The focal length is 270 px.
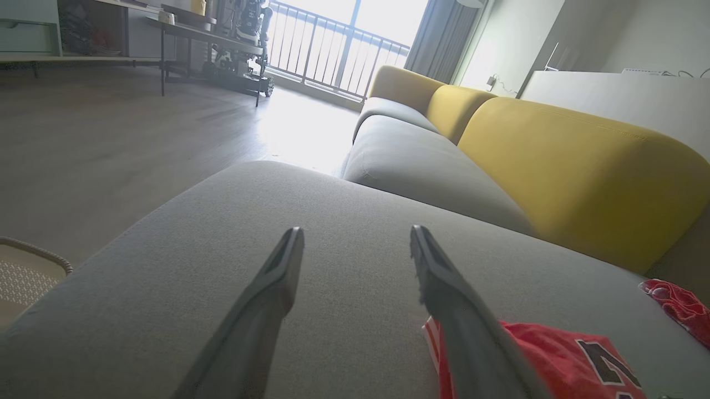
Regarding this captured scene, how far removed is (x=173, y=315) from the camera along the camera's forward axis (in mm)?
217

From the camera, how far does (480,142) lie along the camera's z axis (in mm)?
1316

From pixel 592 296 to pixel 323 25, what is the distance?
11.503 feet

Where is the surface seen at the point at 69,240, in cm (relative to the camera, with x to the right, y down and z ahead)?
(-74.5, 13.3, 67.2)

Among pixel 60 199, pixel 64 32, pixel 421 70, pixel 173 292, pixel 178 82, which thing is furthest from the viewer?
pixel 421 70

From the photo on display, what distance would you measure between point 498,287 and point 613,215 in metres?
0.574

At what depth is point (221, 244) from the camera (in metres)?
0.296

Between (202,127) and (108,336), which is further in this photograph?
(202,127)

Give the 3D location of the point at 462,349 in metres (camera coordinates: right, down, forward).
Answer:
(0.026, 0.038, 0.064)

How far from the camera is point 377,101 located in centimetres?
217.3

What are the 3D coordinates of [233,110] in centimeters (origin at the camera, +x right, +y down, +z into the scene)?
(-86.1, -57.1, 192.1)

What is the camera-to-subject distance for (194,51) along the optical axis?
2.392 m

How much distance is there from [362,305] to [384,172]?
515mm

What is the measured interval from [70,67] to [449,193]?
264.3 centimetres

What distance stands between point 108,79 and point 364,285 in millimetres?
2439

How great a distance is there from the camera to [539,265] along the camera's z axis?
0.429 m

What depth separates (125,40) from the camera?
172.3 cm

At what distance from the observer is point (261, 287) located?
0.255ft

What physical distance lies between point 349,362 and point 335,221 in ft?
0.629

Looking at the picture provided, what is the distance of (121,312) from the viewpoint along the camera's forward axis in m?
0.208

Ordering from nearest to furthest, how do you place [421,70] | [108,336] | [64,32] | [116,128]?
[108,336] → [116,128] → [64,32] → [421,70]

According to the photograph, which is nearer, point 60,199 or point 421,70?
point 60,199
